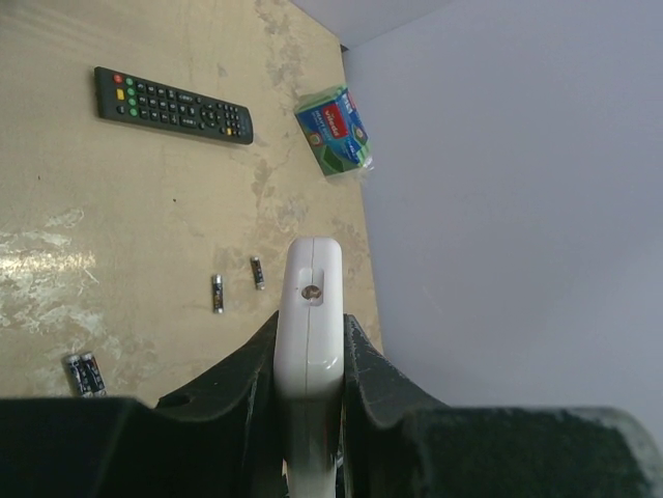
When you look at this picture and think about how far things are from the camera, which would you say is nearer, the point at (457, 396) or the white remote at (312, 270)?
the white remote at (312, 270)
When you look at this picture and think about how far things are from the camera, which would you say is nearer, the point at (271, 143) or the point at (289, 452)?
the point at (289, 452)
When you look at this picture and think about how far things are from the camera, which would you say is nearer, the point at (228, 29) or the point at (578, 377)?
the point at (228, 29)
